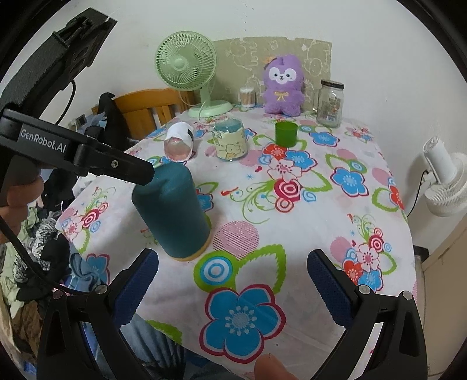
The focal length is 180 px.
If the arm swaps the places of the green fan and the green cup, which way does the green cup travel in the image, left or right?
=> left
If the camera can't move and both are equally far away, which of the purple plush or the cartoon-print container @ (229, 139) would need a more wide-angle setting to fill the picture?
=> the purple plush
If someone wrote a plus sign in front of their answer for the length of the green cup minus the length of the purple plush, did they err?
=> yes
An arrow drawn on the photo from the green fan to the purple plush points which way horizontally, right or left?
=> right
